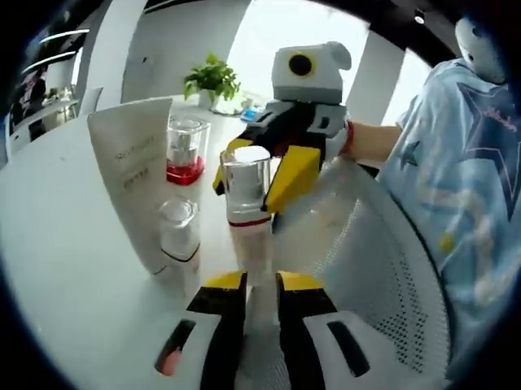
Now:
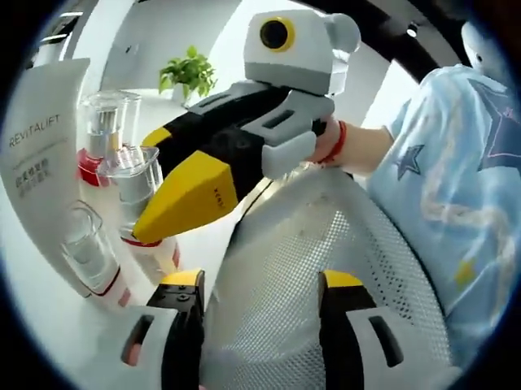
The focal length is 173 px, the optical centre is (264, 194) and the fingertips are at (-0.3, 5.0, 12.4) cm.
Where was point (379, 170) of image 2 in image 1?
[388, 161]
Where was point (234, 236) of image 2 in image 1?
[274, 225]
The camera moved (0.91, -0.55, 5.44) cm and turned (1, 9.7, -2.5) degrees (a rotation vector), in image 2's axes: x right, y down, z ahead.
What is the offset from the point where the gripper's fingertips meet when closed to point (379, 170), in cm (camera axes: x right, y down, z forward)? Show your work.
In image 1: (388, 161)
Lens distortion: too large to triangulate
Depth ≈ 14.6 cm
Right of the camera ≈ 11.8 cm
Down from the camera ≈ -2.5 cm
From the fingertips = (right, down, depth) − fingertips = (11.8, -2.5, 14.6) − (-0.3, 5.0, 12.4) = (12.1, -7.5, 2.2) cm
Is that point where the fingertips would close? no
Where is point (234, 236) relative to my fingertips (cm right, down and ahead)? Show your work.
In image 1: (274, 225)
Lens distortion: small
Without the rotation = (274, 225) rotated by (-1, -9.7, 2.5) degrees = (243, 228)
Disparity in x = 243 − 234 = 9 px, too small to triangulate
Depth ≈ 25.0 cm
Right of the camera ≈ -4.5 cm
Down from the camera ≈ 6.2 cm
From the fingertips = (right, down, depth) − fingertips = (-4.5, 6.2, 25.0) − (-0.3, 5.0, 12.4) = (-4.2, 1.2, 12.6) cm
Is that point where the fingertips would close? no
